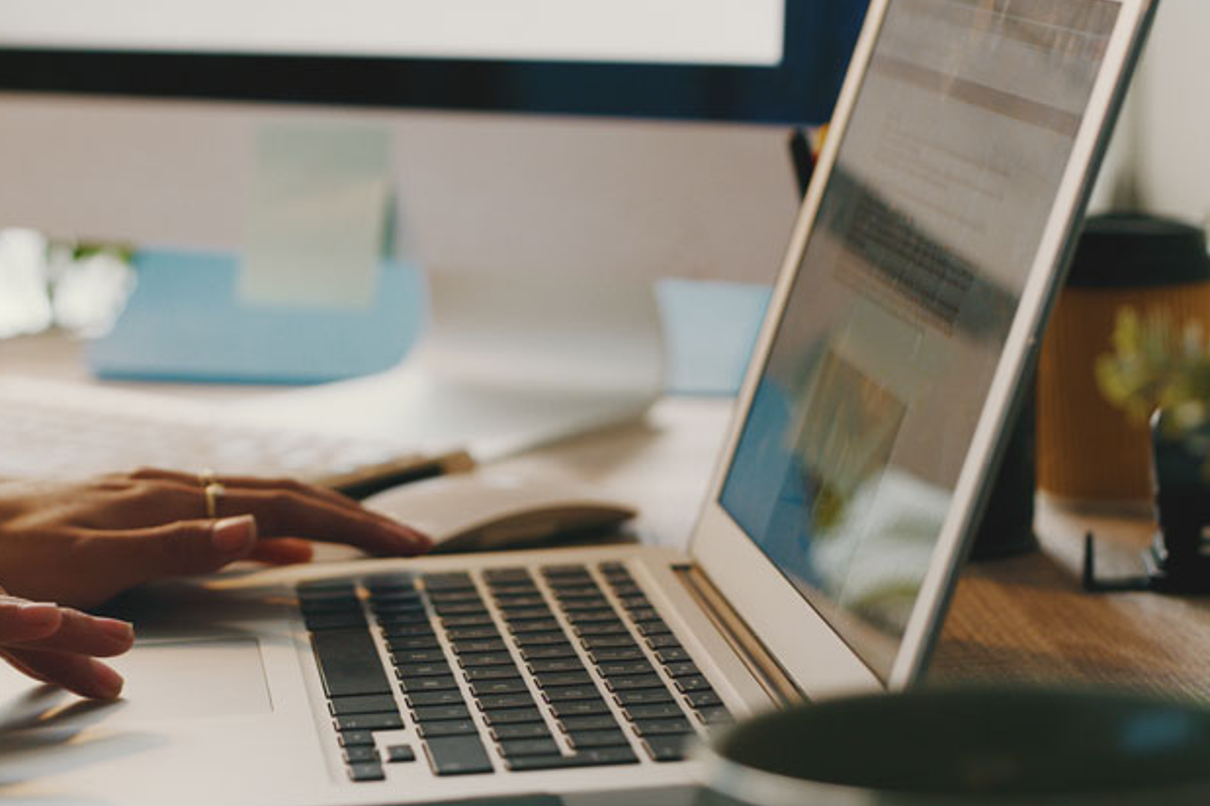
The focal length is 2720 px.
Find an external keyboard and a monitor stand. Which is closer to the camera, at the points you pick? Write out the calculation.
External keyboard: at (94, 437), depth ≈ 99.8 cm
Monitor stand: at (501, 364), depth ≈ 115.1 cm
Depths: 99.8 < 115.1
Closer to the camera: external keyboard
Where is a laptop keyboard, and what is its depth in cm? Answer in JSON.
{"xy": [505, 668], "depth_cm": 73.0}
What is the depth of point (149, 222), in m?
1.124
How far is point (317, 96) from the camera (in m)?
1.066
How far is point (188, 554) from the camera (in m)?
0.808
